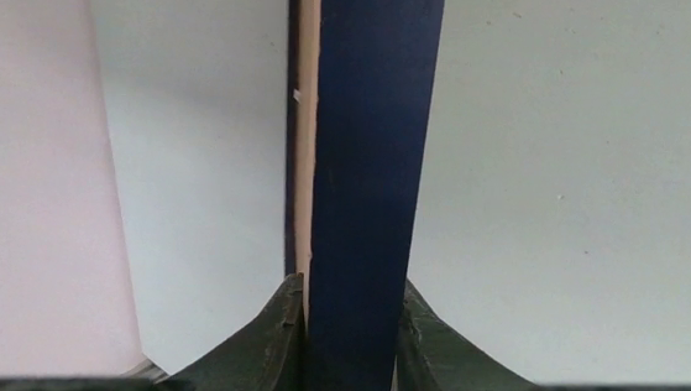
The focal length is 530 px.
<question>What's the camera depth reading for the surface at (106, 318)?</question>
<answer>Seen from the camera, the surface at (106, 318) lies at a depth of 724 mm.</answer>
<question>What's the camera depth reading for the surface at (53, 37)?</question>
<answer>Seen from the camera, the surface at (53, 37) lies at a depth of 573 mm.</answer>
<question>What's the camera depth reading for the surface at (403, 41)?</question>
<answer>Seen from the camera, the surface at (403, 41) lies at a depth of 85 mm.</answer>
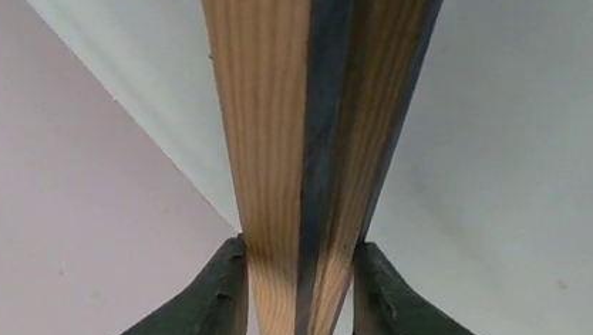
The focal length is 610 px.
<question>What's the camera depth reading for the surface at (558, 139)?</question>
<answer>Seen from the camera, the surface at (558, 139) lies at a depth of 107 mm.</answer>
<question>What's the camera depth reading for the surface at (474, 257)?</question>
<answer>Seen from the camera, the surface at (474, 257) lies at a depth of 165 mm.</answer>
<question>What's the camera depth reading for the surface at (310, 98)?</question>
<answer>Seen from the camera, the surface at (310, 98) lies at a depth of 74 mm.</answer>
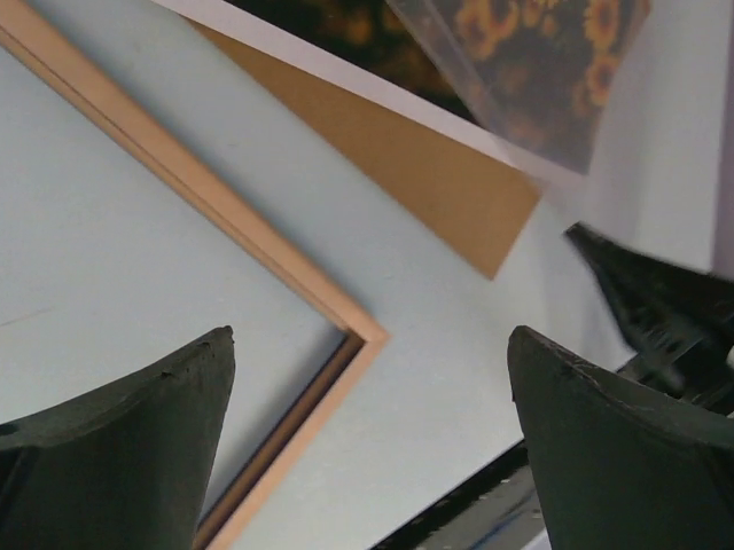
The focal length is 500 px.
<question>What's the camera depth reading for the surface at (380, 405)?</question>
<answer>Seen from the camera, the surface at (380, 405) lies at a depth of 406 mm.</answer>
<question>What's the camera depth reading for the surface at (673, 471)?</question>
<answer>Seen from the camera, the surface at (673, 471) lies at a depth of 66 mm.</answer>
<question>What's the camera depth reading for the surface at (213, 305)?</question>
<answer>Seen from the camera, the surface at (213, 305) lies at a depth of 312 mm.</answer>
